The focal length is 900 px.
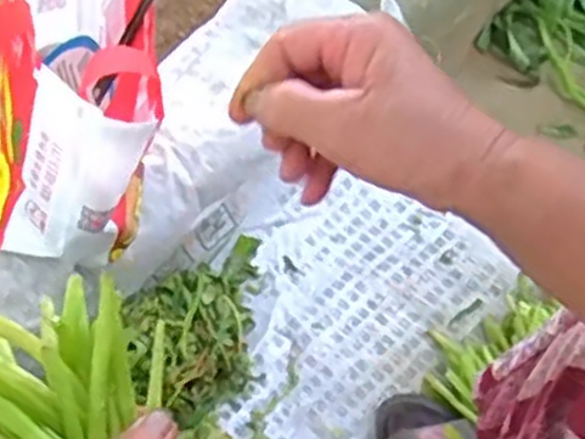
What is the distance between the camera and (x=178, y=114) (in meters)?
0.834

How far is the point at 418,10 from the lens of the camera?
0.954 m

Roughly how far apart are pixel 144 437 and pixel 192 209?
47.1 cm

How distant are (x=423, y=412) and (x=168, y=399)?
0.775ft

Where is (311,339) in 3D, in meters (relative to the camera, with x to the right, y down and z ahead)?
(0.019, 0.119, 0.882)

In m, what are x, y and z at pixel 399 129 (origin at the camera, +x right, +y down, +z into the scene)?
(0.043, -0.036, 0.373)

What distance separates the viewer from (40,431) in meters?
0.339

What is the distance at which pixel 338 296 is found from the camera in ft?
2.983

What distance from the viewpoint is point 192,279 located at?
87.7cm

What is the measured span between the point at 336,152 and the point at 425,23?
0.629m

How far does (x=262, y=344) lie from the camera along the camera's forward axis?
86.9 cm

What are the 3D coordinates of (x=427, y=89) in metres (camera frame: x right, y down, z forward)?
(0.055, -0.053, 0.381)

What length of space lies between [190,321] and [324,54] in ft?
1.635

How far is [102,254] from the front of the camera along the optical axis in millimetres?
757

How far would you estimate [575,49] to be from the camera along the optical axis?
106.5 cm

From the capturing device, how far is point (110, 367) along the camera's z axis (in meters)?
0.354

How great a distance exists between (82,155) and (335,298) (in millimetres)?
370
